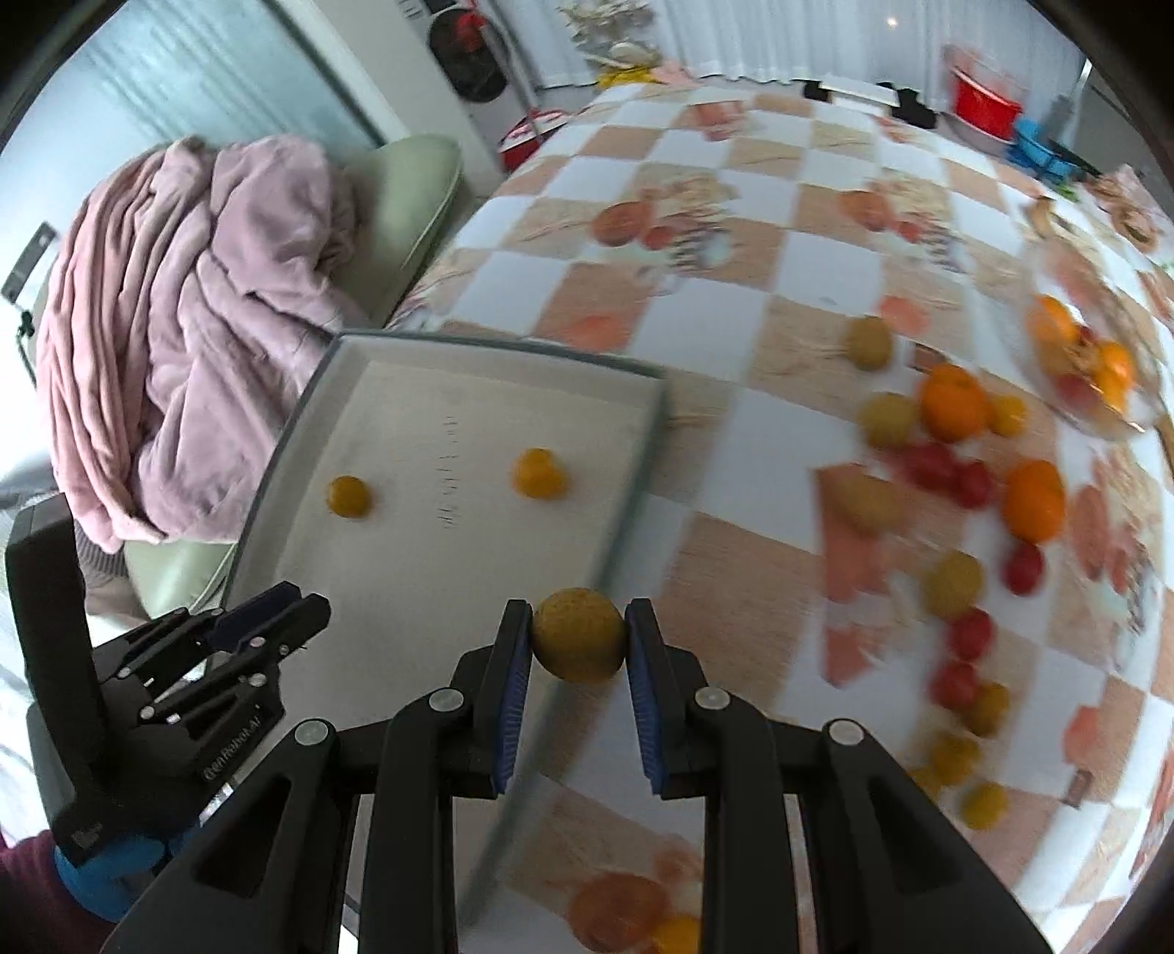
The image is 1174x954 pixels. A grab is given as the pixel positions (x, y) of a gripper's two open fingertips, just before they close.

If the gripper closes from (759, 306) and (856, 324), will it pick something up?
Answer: No

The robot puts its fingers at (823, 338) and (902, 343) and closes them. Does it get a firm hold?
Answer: Yes

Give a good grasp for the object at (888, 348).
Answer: [[824, 333], [908, 374]]

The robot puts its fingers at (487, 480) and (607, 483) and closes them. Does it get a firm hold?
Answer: Yes

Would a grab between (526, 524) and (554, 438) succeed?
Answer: Yes

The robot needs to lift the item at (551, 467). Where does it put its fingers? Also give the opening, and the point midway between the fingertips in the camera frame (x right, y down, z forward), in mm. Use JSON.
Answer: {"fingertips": [[508, 513], [578, 448]], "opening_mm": 43, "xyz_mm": [-14, -9, 204]}

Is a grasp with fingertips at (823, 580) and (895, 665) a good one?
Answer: No

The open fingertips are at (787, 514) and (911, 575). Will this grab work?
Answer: No

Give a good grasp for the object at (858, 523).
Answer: [[825, 468], [900, 549]]

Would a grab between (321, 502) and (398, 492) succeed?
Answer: Yes

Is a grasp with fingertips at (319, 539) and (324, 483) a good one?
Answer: No

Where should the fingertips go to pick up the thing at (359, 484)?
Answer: [[340, 537], [373, 466]]

